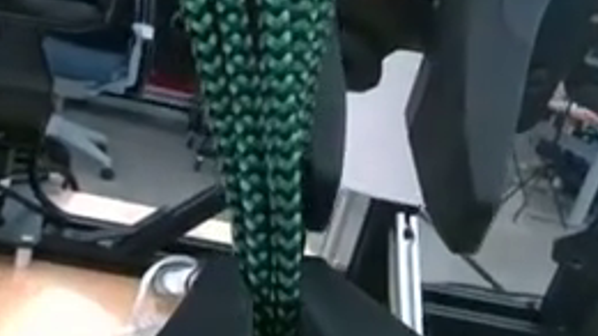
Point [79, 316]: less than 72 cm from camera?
Yes.
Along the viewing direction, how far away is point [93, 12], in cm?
I'd say 18.6 cm.
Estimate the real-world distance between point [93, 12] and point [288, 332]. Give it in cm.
Roughly 12.3 cm in a straight line.
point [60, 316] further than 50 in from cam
No.
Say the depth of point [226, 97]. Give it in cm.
Point [226, 97] sits about 9.1 cm away.
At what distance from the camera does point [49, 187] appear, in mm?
Roughly 734 mm from the viewpoint.
